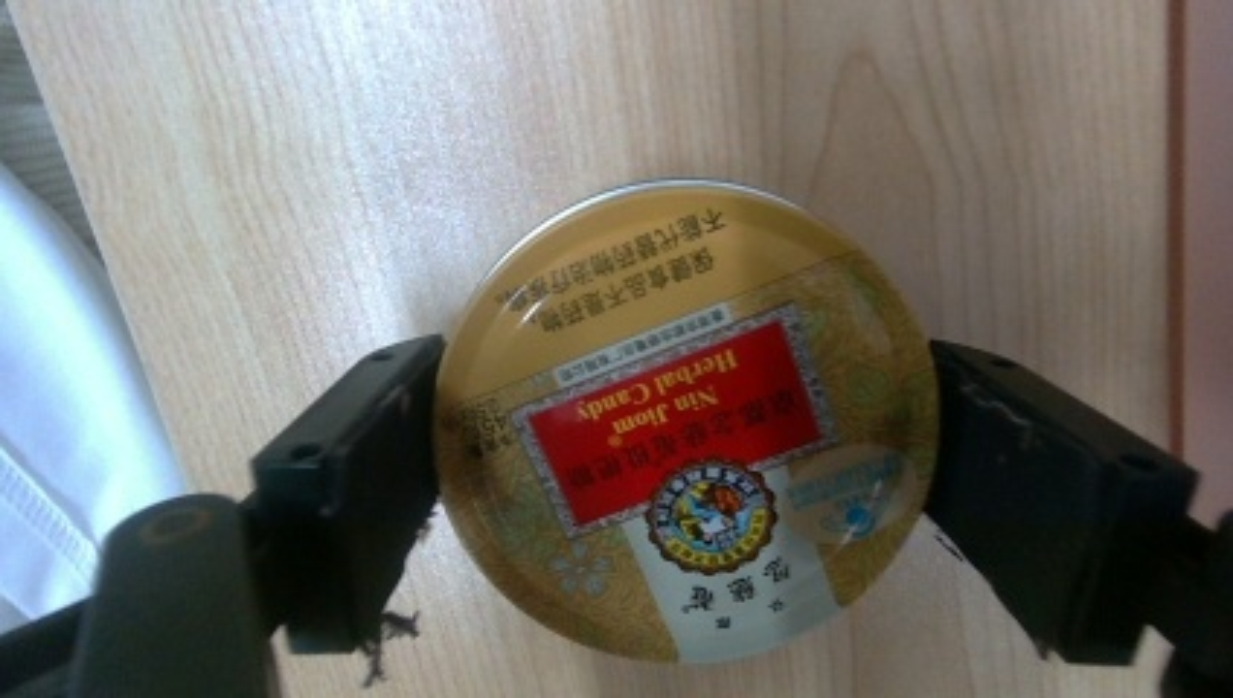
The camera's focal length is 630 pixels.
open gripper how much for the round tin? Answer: 2.4 inches
